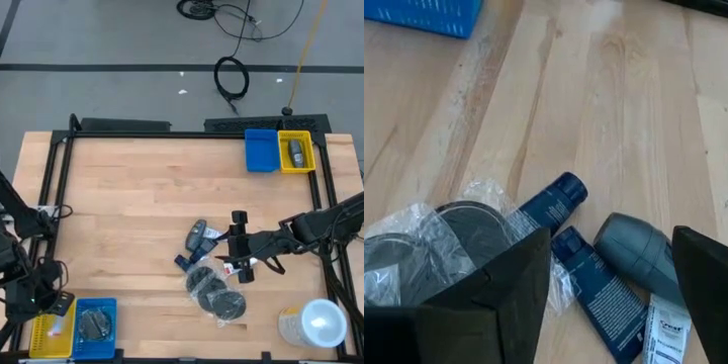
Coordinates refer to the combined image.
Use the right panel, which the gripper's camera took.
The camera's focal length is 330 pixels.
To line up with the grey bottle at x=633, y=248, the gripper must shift right.
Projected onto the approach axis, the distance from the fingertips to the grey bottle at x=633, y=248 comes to 105 millimetres.
